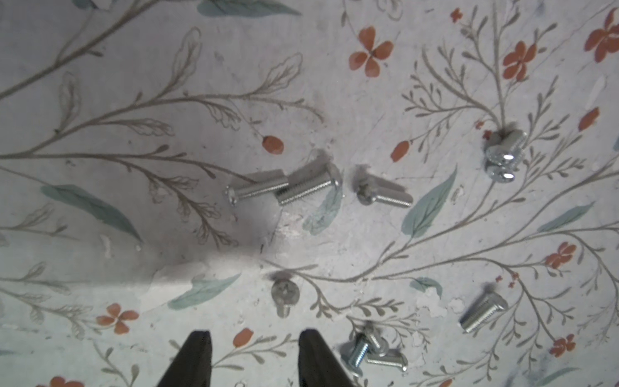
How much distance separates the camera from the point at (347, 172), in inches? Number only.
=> 4.3
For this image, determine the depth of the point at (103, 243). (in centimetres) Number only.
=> 8.9
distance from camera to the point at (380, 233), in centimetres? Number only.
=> 12.5
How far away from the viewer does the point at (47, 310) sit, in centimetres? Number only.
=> 9.1
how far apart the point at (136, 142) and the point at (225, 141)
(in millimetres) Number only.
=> 28
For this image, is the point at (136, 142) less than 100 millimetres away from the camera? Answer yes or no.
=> yes
